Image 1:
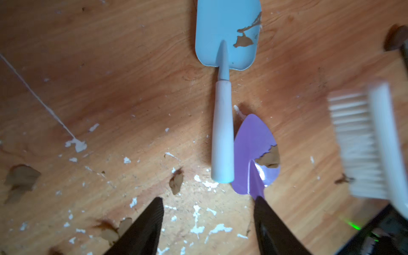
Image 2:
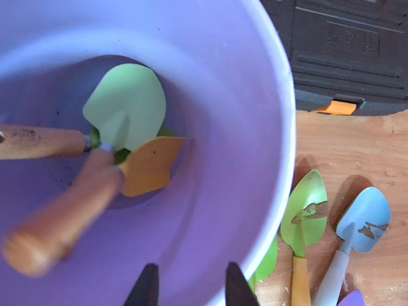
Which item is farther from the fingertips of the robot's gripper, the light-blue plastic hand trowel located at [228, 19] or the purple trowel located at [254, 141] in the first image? the light-blue plastic hand trowel
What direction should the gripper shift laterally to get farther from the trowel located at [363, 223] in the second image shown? left
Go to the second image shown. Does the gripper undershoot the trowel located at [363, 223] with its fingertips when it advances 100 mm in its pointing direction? yep
